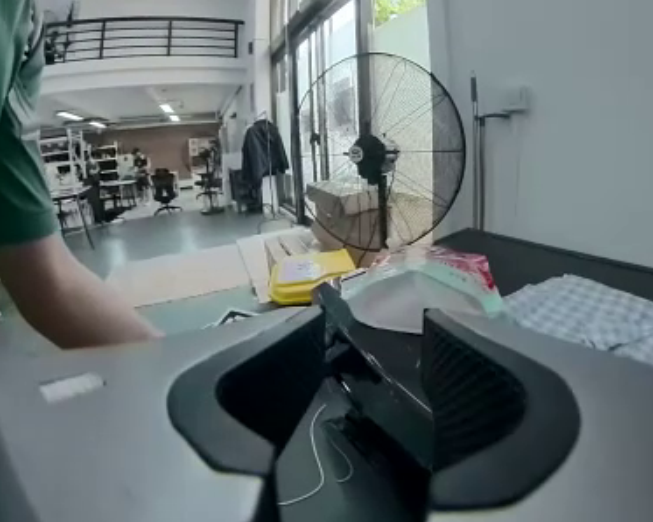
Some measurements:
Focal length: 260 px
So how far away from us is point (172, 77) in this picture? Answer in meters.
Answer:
3.840
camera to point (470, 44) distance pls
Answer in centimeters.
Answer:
64.5
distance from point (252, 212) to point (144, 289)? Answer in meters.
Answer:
2.416
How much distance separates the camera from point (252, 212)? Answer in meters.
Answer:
4.540
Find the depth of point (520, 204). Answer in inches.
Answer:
28.6
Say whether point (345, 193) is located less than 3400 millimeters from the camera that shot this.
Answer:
Yes
